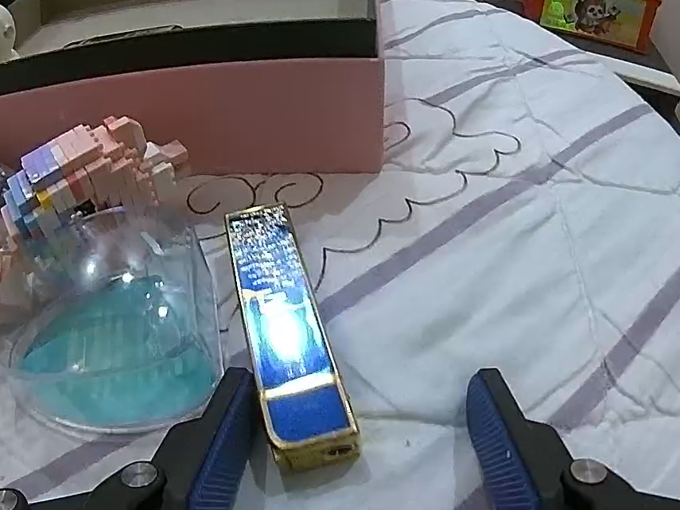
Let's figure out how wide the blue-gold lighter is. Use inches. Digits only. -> 0.7
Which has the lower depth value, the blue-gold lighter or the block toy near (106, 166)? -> blue-gold lighter
